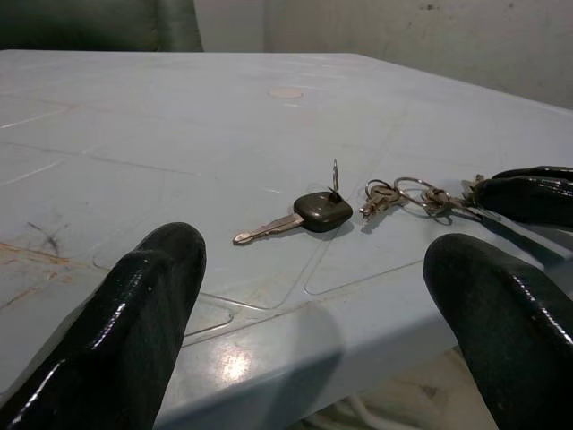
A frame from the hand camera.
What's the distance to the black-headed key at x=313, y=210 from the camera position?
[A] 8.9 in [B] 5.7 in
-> [A]
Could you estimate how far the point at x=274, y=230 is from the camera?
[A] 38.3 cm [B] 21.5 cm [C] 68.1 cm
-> [B]
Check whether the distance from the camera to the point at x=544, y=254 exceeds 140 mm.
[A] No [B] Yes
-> [B]
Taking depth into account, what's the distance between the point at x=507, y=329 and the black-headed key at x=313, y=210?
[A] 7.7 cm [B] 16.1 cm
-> [B]
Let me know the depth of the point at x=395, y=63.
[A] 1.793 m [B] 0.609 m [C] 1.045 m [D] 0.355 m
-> [C]
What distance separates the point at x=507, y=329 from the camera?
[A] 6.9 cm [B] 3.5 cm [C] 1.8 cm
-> [A]
